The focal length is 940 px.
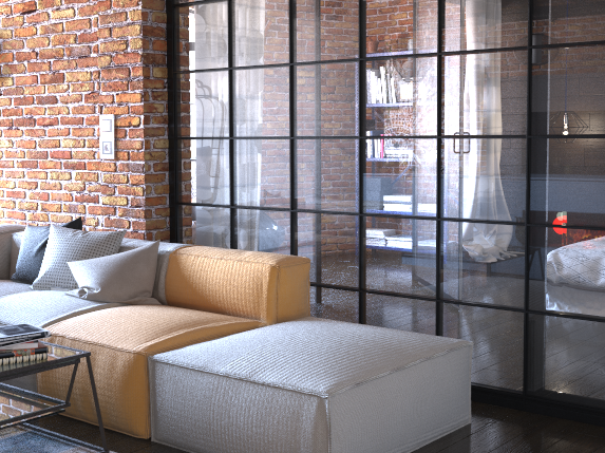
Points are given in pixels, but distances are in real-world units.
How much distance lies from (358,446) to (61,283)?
2.12 metres

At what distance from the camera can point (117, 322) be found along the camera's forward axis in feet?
13.2

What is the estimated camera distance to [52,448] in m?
3.59

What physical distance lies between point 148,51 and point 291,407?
268 cm

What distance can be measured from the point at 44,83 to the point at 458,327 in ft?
9.91

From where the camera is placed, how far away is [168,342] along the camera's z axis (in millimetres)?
3811

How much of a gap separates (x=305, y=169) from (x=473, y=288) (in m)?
1.08

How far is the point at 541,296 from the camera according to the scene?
4059mm

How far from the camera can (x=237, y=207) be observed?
5.07 m

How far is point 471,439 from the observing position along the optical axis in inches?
148

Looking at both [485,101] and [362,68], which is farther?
[362,68]

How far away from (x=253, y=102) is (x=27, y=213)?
189 centimetres

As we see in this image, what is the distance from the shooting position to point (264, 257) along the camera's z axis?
439 centimetres

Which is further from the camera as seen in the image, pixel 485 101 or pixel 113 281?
pixel 113 281

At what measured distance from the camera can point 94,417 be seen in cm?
387

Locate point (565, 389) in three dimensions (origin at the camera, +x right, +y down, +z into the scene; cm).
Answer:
(111, 69, 403)

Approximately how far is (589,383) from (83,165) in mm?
3131

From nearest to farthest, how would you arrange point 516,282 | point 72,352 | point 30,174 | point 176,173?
point 72,352, point 516,282, point 176,173, point 30,174

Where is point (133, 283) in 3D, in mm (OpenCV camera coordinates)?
(-824, 278, 4534)

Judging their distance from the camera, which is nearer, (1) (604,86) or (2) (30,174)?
(1) (604,86)

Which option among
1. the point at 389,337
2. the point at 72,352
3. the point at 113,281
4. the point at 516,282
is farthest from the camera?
the point at 113,281

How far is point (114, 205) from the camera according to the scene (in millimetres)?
5409

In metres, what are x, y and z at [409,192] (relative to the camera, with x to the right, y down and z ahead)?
(0.50, -0.16, 4.42)
